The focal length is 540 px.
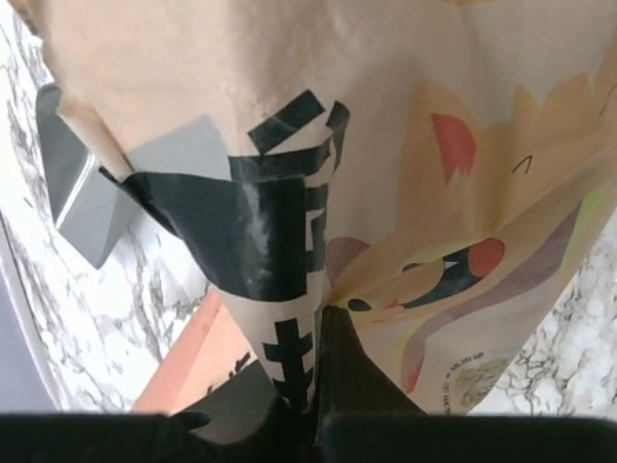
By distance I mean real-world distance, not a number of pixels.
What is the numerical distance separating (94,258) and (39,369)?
32.9 centimetres

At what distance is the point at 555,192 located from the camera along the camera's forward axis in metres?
0.144

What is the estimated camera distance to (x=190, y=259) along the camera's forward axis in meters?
0.388

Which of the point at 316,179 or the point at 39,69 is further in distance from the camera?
the point at 39,69

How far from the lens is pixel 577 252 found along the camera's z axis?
16.9 cm

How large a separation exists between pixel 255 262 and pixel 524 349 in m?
0.215

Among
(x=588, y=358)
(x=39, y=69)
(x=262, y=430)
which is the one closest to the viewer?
(x=262, y=430)

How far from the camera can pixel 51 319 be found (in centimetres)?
56.6

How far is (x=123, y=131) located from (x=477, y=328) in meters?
0.133

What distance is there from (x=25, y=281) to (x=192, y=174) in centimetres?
56.5

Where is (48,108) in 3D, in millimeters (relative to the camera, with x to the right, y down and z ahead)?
(-163, -78, 354)

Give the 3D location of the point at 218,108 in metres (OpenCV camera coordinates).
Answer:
(-0.012, -0.016, 0.073)

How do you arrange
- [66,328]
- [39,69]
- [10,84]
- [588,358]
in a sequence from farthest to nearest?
[66,328], [10,84], [39,69], [588,358]

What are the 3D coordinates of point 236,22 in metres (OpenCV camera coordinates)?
(-0.009, -0.026, 0.068)

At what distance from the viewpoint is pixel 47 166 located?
0.386 metres

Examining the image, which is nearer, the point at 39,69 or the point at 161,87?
the point at 161,87

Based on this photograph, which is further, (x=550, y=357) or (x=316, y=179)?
(x=550, y=357)

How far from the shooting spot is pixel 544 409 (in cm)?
26.1

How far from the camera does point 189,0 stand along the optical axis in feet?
0.225

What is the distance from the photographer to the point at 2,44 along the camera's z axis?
42.3 cm

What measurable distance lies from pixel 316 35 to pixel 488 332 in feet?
0.441

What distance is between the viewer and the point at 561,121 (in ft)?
0.433

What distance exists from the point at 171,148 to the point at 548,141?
3.84 inches
